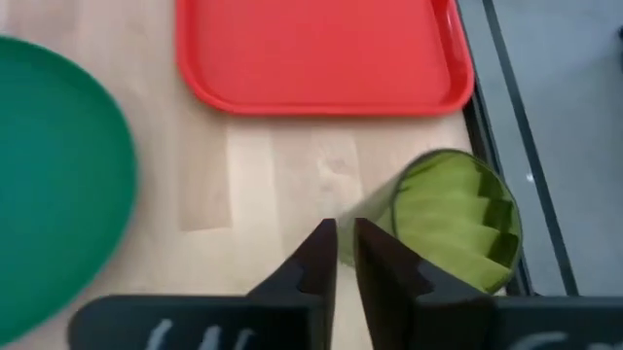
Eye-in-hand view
Forward distance along the gripper's axis, fingertips to the red tray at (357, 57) in cm? No need to be exact.
31

Where does the red tray lie vertically with respect to the gripper's line of approach, according to the wrist camera in cm? No need to be exact. Positive means down.
-6

Is the gripper to the left of the red tray in the image?
yes

